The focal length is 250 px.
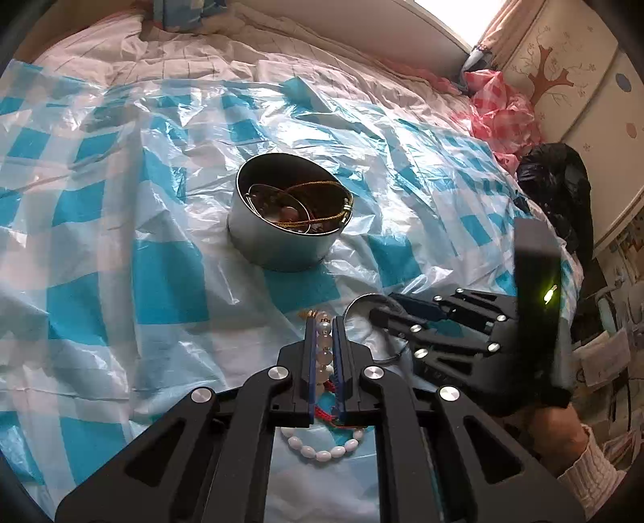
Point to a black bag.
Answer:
(559, 188)

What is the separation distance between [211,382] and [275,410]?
9.2 centimetres

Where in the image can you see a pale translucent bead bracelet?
[324,342]

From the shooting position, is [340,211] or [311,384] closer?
[311,384]

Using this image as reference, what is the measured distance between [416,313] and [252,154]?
0.237 meters

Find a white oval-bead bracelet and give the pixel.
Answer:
(322, 447)

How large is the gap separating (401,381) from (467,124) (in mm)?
1136

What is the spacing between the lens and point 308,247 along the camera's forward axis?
17.9cm

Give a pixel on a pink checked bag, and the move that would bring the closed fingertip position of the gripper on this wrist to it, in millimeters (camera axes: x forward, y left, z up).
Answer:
(502, 117), offset (645, -860, 717)

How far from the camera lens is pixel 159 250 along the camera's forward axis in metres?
0.140

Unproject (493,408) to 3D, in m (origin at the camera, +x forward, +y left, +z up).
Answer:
(0.098, -0.100, -0.084)

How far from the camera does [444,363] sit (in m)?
0.132

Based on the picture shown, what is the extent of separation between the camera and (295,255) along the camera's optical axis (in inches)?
7.27

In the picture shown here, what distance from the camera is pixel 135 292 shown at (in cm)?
11.8

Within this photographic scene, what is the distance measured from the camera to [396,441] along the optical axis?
4.6 cm

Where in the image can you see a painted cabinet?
(571, 76)

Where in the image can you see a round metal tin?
(281, 225)

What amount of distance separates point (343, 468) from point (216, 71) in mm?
621

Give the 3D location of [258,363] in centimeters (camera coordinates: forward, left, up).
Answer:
(15.0, 4.1, -6.6)

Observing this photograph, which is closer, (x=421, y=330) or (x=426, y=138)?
(x=421, y=330)

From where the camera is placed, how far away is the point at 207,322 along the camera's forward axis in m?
0.148

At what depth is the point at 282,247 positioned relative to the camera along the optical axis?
0.574 ft
